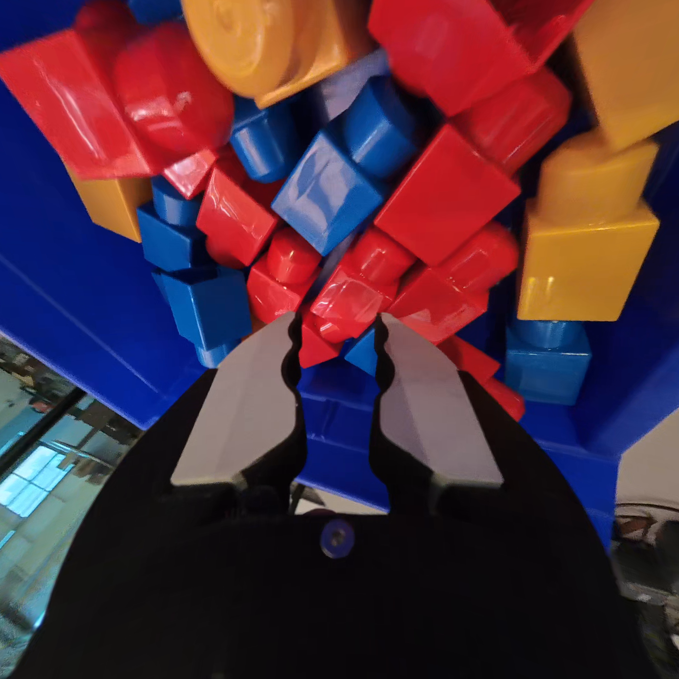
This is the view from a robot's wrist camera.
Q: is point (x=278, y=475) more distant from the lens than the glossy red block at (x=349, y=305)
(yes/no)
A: No
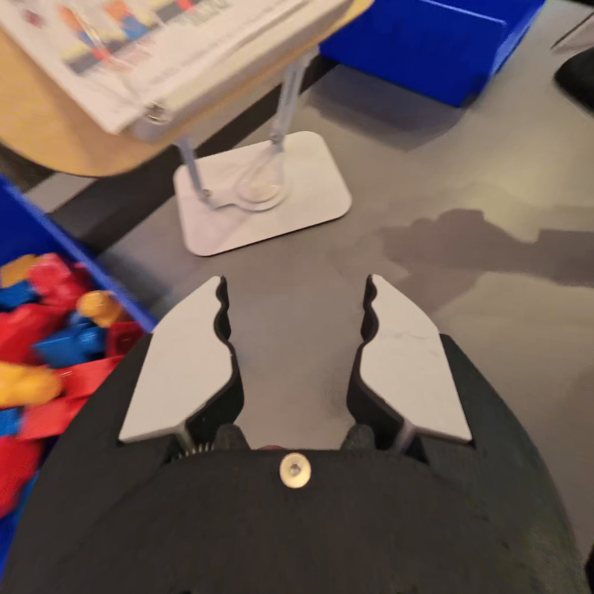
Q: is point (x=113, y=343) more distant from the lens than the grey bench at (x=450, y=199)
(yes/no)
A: No
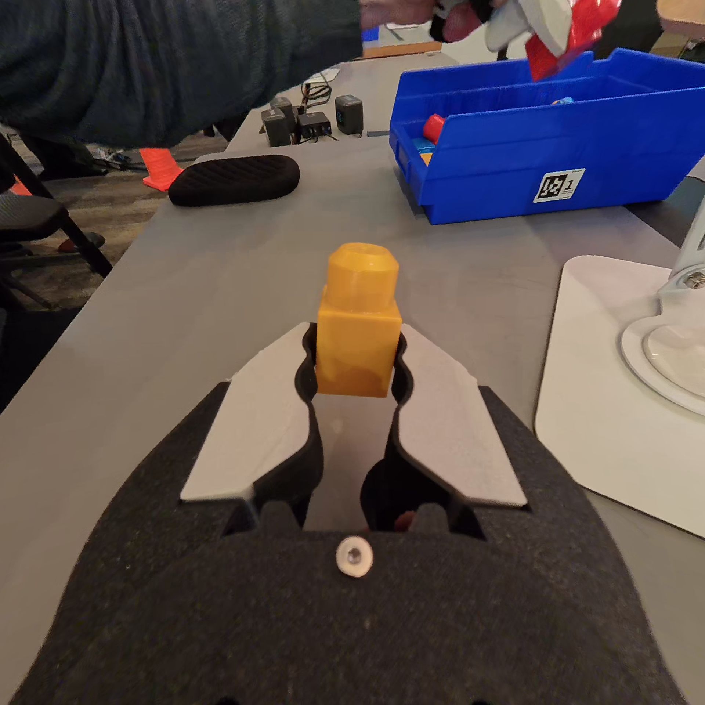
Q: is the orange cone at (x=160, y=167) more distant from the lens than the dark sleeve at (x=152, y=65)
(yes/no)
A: Yes
